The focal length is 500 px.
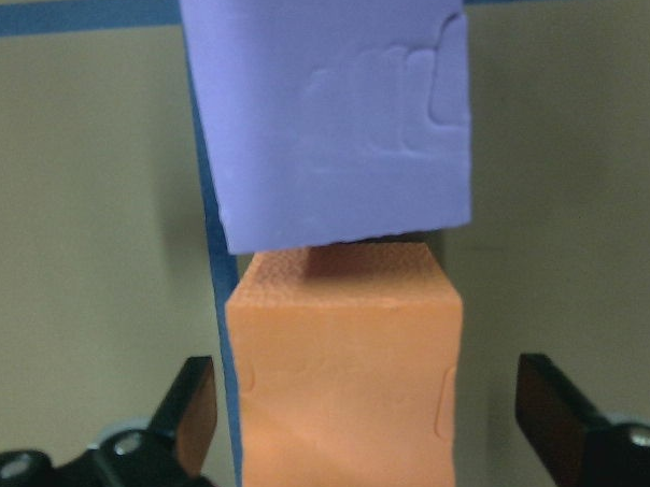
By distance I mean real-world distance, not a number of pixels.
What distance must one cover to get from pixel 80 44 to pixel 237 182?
9.6cm

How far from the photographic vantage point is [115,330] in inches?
7.57

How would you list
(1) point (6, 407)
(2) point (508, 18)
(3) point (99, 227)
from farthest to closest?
1. (1) point (6, 407)
2. (3) point (99, 227)
3. (2) point (508, 18)

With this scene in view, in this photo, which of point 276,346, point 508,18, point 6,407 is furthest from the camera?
point 6,407

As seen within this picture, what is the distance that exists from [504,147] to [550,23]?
41mm

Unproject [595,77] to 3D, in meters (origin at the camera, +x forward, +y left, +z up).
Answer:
(0.164, -0.089, 0.054)

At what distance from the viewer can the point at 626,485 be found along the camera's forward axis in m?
0.082

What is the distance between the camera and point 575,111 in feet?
0.547

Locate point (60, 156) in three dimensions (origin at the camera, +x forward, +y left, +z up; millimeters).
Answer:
(175, 92, 30)

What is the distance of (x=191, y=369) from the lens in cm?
13.3

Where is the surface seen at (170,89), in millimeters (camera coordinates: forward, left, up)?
(169, 52, 51)

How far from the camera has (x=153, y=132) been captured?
173mm

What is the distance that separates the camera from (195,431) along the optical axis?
0.122 m

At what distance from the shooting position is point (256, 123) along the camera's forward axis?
0.108 m

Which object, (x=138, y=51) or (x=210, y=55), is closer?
(x=210, y=55)

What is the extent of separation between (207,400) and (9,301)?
10.6 cm

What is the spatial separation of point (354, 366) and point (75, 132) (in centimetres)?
12.4

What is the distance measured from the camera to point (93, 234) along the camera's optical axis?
18.3cm

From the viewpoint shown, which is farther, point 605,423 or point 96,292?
point 96,292

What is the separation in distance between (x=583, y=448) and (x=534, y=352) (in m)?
0.087

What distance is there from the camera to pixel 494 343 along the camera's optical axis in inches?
7.47

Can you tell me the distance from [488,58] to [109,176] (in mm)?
134

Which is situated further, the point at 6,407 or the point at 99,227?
the point at 6,407
